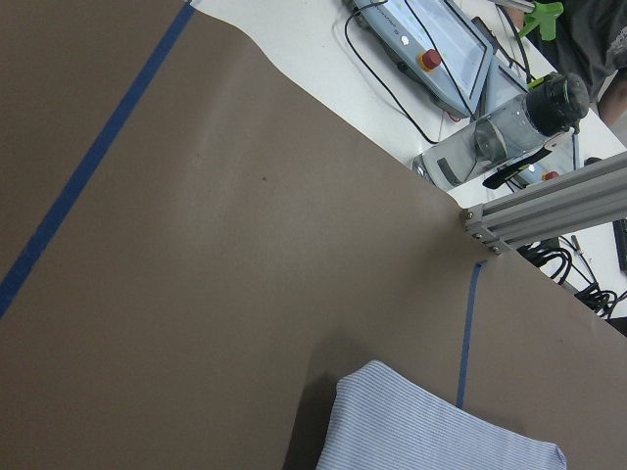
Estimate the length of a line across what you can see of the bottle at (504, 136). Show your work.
True size ≈ 6.5 cm
Edges: (491, 114), (517, 157)
Size in the image = √((517 − 491)² + (157 − 114)²) = 50 px
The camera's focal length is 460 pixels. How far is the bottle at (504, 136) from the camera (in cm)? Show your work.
Distance from the camera = focal length × true size ÷ size in the image = 460 × 6.5 ÷ 50 = 59.8 cm
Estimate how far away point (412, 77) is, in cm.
73.7
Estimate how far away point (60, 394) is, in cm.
26.5
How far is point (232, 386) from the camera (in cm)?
32.7
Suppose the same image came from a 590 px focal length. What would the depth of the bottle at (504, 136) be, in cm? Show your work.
Distance from the camera = focal length × true size ÷ size in the image = 590 × 6.5 ÷ 50 = 76.7 cm
